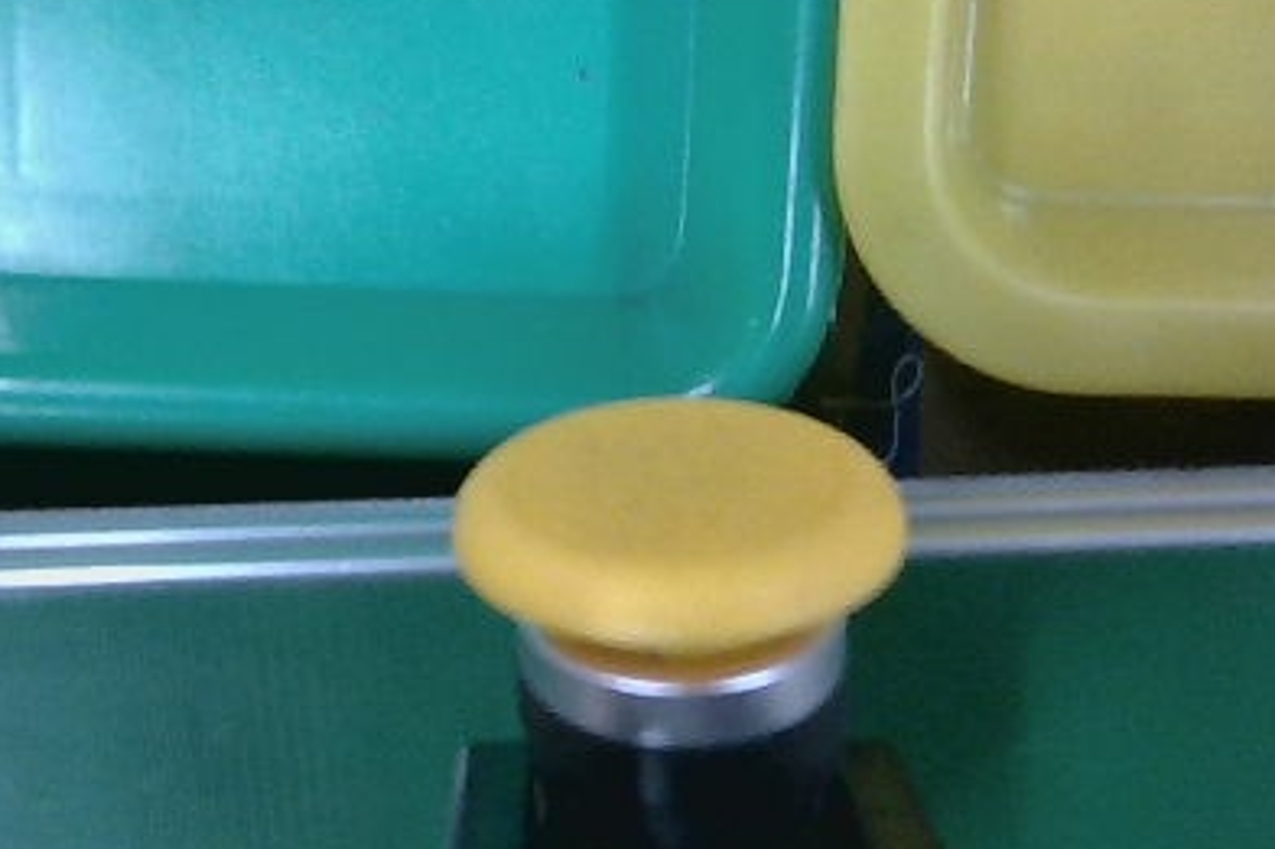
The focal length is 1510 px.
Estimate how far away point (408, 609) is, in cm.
18.0
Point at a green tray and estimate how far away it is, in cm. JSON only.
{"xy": [369, 108], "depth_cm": 23.8}
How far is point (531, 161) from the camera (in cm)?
23.9
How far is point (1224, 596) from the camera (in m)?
0.178
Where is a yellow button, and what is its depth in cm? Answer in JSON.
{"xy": [658, 525], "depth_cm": 13.0}
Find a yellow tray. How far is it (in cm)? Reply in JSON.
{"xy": [1221, 14], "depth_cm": 23.2}
